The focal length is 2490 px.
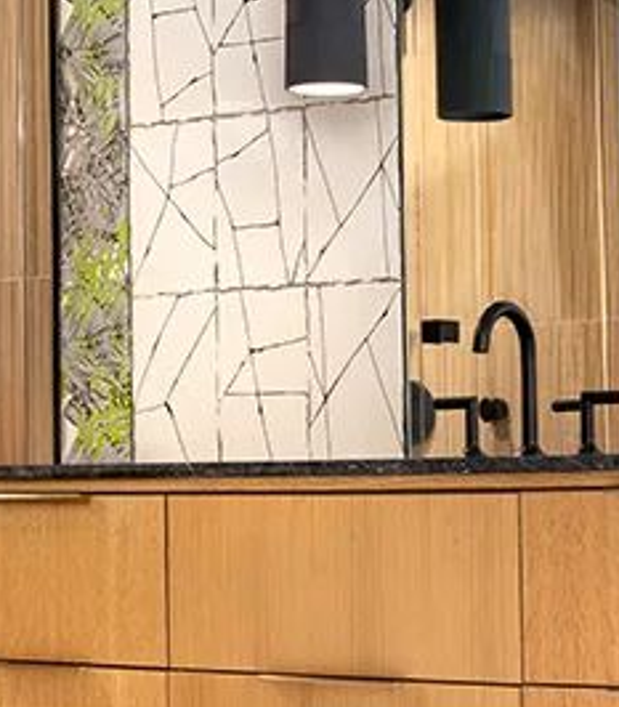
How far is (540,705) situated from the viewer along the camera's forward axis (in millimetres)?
2913

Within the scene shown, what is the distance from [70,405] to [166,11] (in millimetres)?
697

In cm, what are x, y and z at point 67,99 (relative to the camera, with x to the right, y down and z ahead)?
(-42, -44, 436)

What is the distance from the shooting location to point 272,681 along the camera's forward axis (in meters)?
3.15

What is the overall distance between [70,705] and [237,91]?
122cm

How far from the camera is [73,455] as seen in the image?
431cm

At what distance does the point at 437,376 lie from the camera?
386cm

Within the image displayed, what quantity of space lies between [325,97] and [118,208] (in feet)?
1.55

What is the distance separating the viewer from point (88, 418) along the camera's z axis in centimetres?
430

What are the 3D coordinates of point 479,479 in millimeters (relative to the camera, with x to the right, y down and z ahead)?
(203, 150, 2972)

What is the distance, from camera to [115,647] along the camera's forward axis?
10.9 feet

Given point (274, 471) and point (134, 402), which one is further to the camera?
point (134, 402)

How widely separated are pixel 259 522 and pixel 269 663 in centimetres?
18

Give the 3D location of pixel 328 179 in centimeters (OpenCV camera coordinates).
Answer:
(3, -28, 404)

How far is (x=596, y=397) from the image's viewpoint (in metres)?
3.59

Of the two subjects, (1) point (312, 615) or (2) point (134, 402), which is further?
(2) point (134, 402)

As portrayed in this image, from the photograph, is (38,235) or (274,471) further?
(38,235)

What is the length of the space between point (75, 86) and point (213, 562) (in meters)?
1.38

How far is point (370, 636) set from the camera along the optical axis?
306 cm

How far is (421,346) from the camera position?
3.89 metres

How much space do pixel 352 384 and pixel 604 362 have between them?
518 millimetres
